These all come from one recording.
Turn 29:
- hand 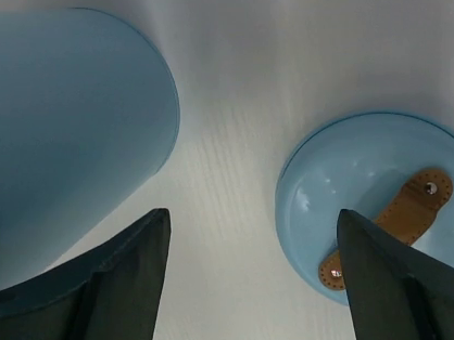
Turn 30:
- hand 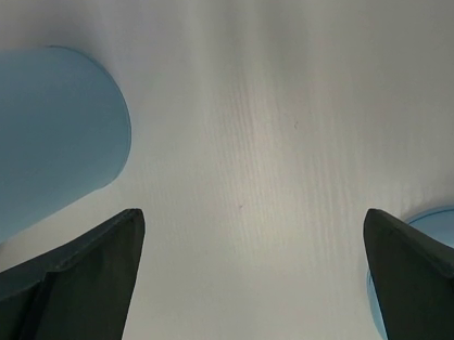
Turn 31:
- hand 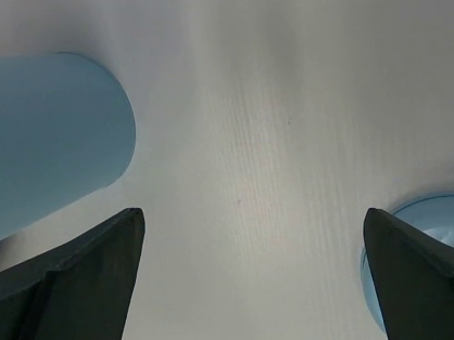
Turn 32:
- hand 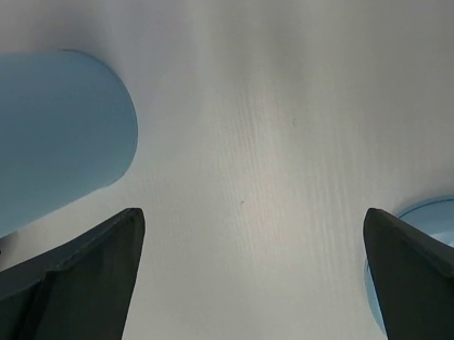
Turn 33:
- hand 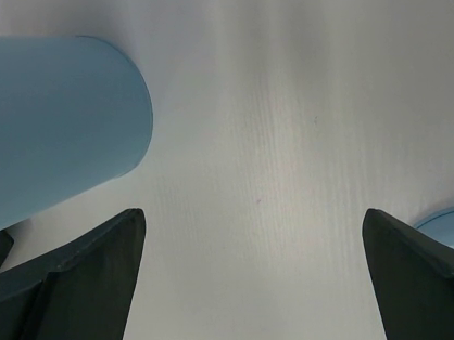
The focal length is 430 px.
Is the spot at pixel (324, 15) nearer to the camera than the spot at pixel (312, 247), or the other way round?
The spot at pixel (324, 15).
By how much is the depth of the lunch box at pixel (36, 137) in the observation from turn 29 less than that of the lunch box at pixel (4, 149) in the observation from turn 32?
7.1 centimeters.
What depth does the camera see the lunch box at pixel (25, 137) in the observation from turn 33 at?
20.8 centimeters.
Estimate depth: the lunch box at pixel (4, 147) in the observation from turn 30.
20.2 centimeters.
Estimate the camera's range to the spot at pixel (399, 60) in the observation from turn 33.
21.9 centimeters.
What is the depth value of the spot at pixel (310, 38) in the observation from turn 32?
24.2 centimeters.
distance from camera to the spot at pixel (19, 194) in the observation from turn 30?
21.2 centimeters.
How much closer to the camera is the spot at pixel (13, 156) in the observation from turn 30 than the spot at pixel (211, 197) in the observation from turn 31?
9.4 centimeters.
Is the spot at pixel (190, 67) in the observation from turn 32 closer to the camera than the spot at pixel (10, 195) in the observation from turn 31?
No.
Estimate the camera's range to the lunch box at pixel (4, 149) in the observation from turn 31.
21.0 centimeters.
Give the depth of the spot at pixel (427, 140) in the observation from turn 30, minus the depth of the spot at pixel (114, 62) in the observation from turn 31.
-7.6 centimeters.
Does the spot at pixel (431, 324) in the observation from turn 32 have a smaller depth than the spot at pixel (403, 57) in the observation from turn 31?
Yes.
